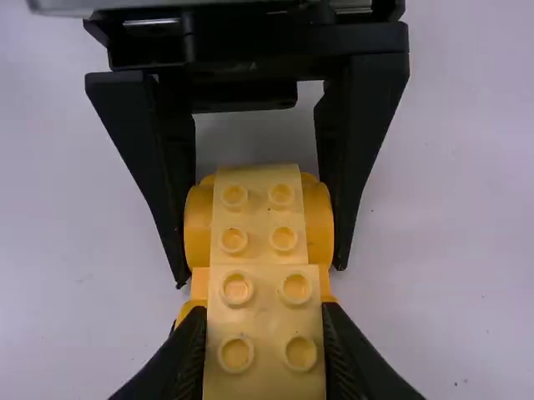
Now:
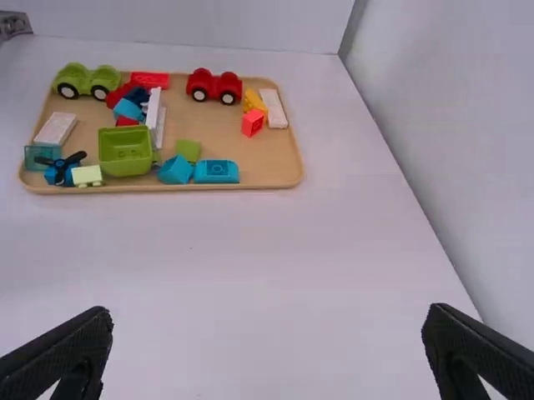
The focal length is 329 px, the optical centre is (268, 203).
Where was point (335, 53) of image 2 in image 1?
out of view
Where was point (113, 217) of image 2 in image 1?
out of view
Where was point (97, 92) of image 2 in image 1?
out of view
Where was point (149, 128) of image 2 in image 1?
out of view
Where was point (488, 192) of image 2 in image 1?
out of view
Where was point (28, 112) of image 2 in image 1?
out of view
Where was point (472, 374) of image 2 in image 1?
on the gripper
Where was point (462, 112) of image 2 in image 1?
out of view
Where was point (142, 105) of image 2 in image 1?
out of view
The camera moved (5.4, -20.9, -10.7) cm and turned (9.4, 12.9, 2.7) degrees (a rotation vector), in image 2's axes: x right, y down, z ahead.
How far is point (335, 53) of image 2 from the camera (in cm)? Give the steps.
Match in image 1: out of view, so can't triangulate
Depth by eye ≈ 76.1 cm
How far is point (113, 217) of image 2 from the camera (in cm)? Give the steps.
Match in image 1: out of view, so can't triangulate
Depth by eye ≈ 40.6 cm
